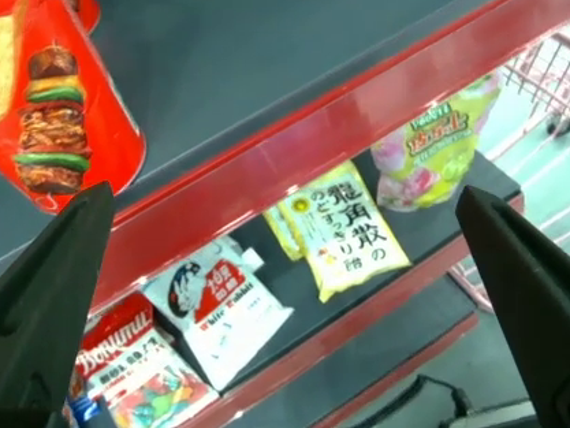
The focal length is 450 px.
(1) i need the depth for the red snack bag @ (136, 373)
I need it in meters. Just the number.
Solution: 0.55
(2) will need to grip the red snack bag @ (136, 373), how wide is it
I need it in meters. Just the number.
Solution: 0.10
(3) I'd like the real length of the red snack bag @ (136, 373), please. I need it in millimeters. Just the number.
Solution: 158
